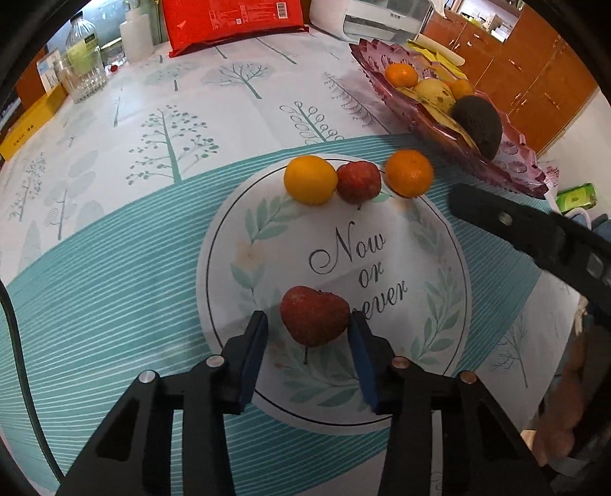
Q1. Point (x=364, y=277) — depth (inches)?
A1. 5.8 in

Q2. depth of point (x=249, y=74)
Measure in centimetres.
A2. 22.2 cm

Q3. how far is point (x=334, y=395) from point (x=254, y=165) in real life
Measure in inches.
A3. 6.6 in

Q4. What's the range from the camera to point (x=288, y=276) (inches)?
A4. 5.5 in

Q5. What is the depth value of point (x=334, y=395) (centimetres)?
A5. 11.8 cm

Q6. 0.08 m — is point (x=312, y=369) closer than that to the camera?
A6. no

